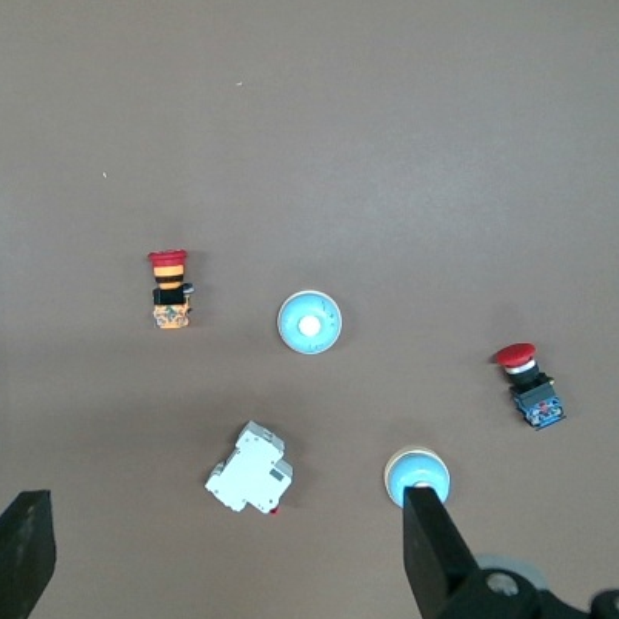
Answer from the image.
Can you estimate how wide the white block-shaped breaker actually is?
roughly 6.2 centimetres
